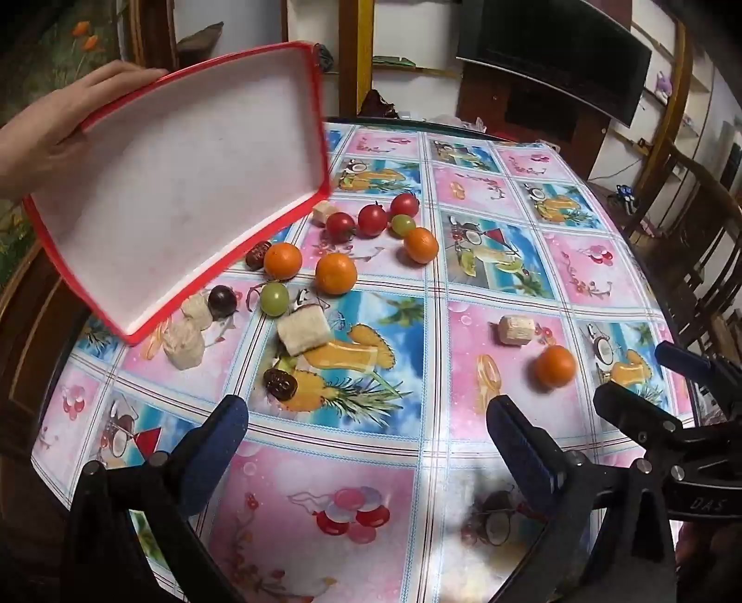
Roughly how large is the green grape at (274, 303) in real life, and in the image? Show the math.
True span ≈ 2.7 cm
Opposite edges: (274, 282), (274, 316)
Apparent span = 316 - 282 = 34 px
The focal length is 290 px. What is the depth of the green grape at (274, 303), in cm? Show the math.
Depth = focal length * true span / apparent span = 290 * 2.7 / 34 = 23.0 cm
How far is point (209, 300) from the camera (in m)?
0.21
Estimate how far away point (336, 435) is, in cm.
17.5
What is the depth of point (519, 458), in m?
0.08
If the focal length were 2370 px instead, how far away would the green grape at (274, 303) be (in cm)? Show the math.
Depth = focal length * true span / apparent span = 2370 * 2.7 / 34 = 188.2 cm
